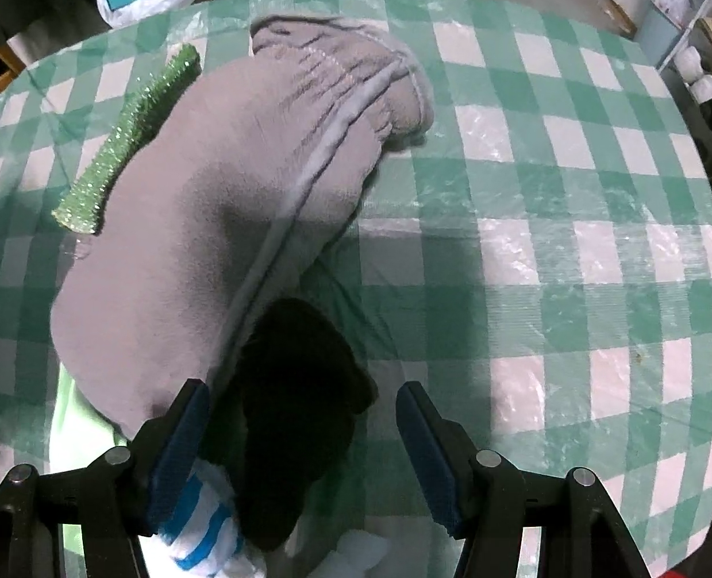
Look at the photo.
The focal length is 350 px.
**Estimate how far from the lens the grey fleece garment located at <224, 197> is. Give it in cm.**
That's 12 centimetres.

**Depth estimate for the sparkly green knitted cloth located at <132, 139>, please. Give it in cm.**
About 12 centimetres from the camera.

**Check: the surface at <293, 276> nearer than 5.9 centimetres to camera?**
No.

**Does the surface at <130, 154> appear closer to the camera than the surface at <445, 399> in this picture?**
Yes.

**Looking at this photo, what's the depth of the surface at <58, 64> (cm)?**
Roughly 17 centimetres.

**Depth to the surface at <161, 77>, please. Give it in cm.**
Around 12 centimetres.

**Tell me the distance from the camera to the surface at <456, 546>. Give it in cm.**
About 12 centimetres.

